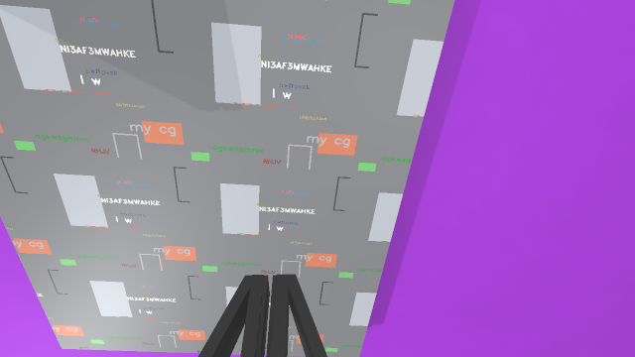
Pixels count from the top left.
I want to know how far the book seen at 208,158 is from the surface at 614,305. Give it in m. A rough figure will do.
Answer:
About 0.20 m, straight-line.
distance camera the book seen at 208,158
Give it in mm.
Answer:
144 mm from the camera.
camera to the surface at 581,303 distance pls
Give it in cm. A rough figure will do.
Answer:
About 21 cm from the camera.
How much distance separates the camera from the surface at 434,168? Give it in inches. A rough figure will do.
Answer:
I'd say 6 in.
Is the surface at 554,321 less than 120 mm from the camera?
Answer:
No.
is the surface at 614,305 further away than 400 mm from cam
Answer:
No.
